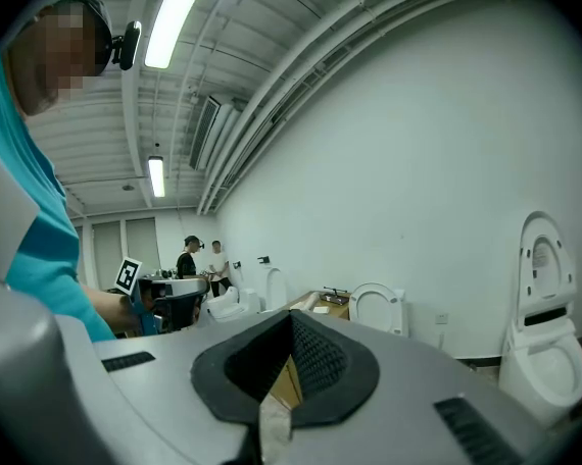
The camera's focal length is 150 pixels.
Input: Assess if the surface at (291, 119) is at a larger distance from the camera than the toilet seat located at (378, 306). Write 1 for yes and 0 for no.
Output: 1
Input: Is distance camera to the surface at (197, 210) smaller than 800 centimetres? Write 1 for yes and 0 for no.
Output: 1
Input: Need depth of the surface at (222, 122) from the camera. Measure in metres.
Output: Around 1.475 metres.
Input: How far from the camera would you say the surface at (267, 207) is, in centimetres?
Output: Around 209.8 centimetres.
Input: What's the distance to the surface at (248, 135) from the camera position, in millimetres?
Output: Around 1610 millimetres.
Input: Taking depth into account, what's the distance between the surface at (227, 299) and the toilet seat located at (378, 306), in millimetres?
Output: Around 2809 millimetres.
